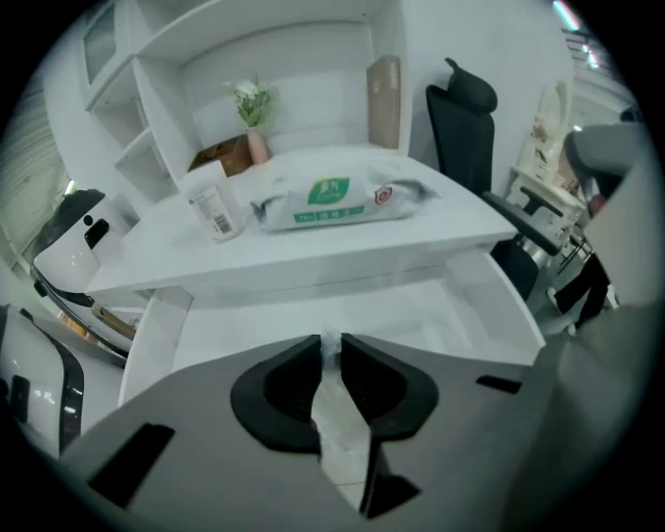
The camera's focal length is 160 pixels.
how far away is point <242, 246> from the camera in this shot
0.156 metres
Locate the drawer floor and estimate the distance from the camera (m).
<417, 312>, 0.220 metres
